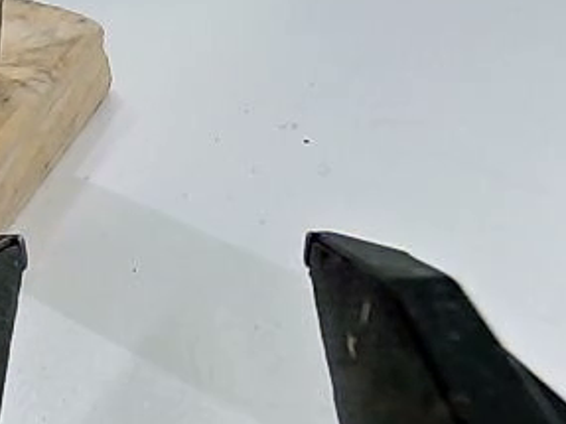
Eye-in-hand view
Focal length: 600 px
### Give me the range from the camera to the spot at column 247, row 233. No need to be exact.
About 173 millimetres

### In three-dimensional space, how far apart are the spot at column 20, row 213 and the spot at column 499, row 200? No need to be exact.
About 144 millimetres

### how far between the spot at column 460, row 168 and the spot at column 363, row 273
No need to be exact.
About 134 millimetres

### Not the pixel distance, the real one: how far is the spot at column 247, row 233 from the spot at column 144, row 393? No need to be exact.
About 55 millimetres

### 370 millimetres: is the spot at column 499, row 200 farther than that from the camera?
No

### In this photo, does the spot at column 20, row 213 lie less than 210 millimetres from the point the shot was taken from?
Yes

